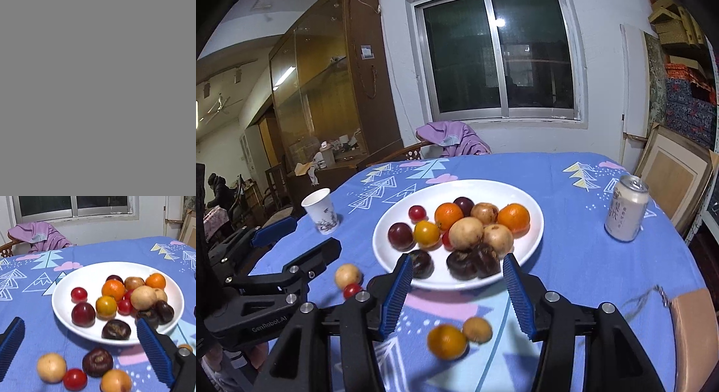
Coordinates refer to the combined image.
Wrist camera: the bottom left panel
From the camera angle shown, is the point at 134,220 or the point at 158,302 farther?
the point at 134,220

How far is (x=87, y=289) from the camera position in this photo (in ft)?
1.176

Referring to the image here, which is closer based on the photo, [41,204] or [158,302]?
[158,302]

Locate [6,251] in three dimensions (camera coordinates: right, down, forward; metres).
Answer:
(-0.659, -0.300, 0.990)

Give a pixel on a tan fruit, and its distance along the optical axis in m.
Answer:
[51,367], 0.185 m

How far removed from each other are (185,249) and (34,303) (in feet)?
1.831

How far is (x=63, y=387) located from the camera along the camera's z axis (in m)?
0.187

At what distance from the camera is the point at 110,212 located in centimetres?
137.0

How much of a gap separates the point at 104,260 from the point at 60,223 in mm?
989

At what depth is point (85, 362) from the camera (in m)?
0.203

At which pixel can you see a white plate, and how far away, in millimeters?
(62,306), 294 millimeters

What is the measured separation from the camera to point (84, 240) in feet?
4.525

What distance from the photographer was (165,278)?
0.343 meters

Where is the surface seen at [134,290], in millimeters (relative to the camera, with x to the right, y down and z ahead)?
(63, -5, 269)

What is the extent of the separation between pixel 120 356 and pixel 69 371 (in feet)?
0.272

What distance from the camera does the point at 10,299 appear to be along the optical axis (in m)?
0.347

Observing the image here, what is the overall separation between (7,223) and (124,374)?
4.719ft

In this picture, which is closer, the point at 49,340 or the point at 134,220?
the point at 49,340

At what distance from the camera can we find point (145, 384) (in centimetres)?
18.8
